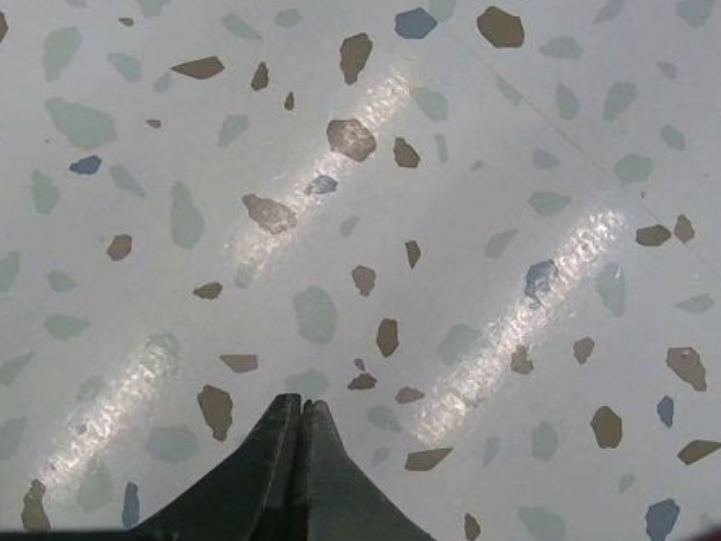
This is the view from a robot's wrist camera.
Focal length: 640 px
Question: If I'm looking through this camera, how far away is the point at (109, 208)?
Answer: 22.7 cm

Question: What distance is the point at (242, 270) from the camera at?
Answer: 23.0 cm

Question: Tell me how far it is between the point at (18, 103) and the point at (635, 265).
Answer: 23.6 cm

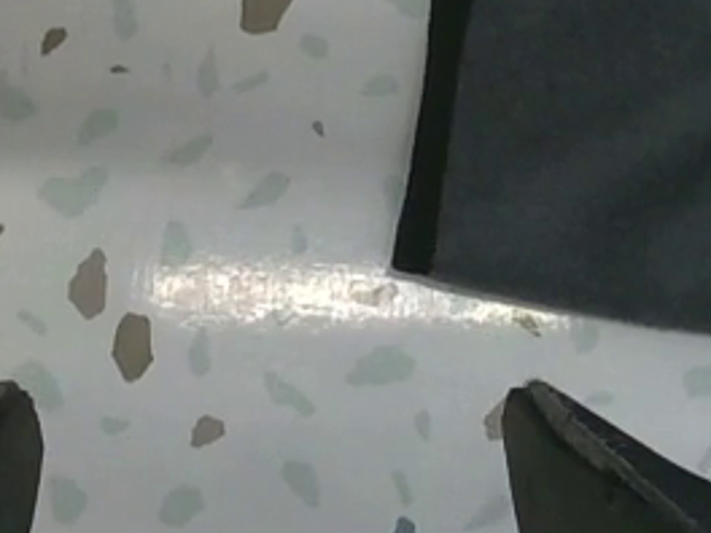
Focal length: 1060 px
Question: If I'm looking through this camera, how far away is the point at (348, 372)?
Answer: 31.9 cm

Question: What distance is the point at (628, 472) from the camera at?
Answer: 10.9 cm

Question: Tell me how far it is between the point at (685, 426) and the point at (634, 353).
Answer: 2.6 cm

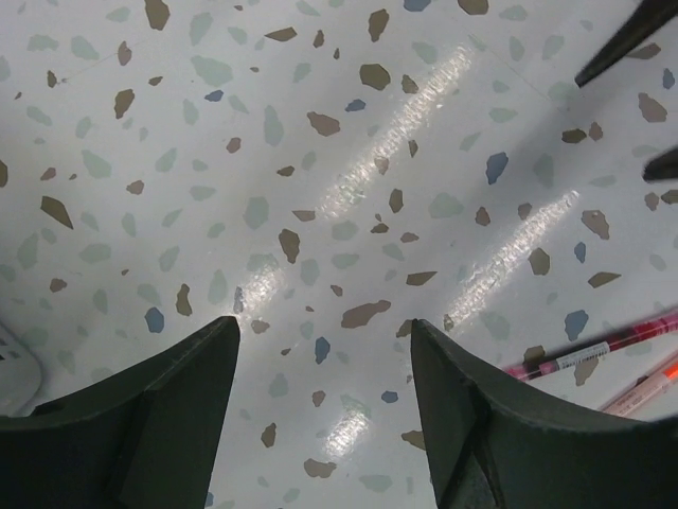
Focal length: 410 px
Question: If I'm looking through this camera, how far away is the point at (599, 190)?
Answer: 23.8 cm

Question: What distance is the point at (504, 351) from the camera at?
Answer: 24.3 cm

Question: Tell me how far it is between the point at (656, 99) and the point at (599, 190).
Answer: 6.1 cm

